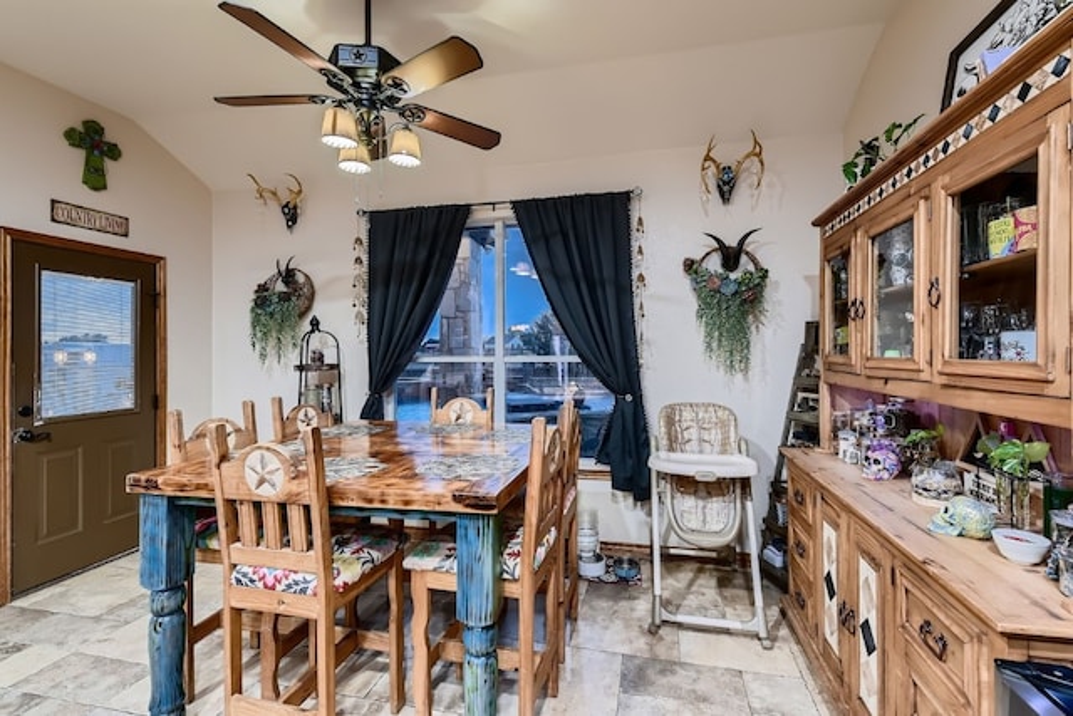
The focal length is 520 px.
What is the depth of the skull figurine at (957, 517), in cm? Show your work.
Opposite edges: (932, 516), (995, 525)
Physical span ≈ 18.3 cm
Apparent span = sqrt((995 - 932)^2 + (525 - 516)^2) = 64 px
Distance = focal length * physical span / apparent span = 520 * 18.3 / 64 = 148.7 cm
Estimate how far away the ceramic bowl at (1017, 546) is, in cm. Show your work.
Opposite edges: (991, 533), (1050, 549)
Physical span ≈ 15.5 cm
Apparent span = sqrt((1050 - 991)^2 + (549 - 533)^2) = 61 px
Distance = focal length * physical span / apparent span = 520 * 15.5 / 61 = 132.1 cm
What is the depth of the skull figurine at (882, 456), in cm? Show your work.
Opposite edges: (882, 437), (882, 481)
Physical span ≈ 17.6 cm
Apparent span = 481 - 437 = 44 px
Distance = focal length * physical span / apparent span = 520 * 17.6 / 44 = 208.0 cm
